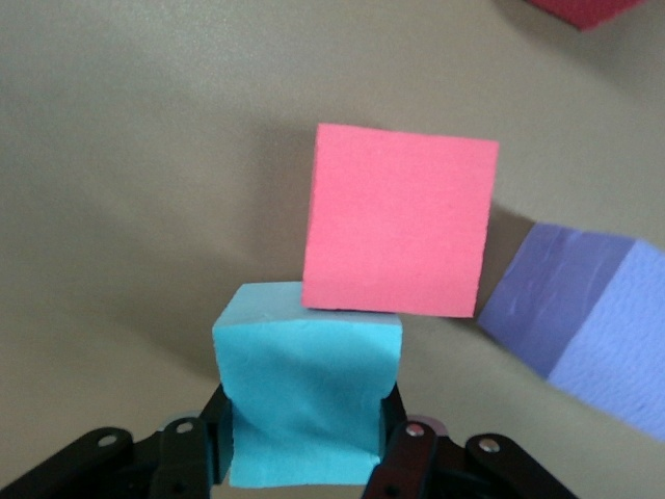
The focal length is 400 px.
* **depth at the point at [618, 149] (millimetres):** 192
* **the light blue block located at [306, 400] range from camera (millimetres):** 133
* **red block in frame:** 1
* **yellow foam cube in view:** 0
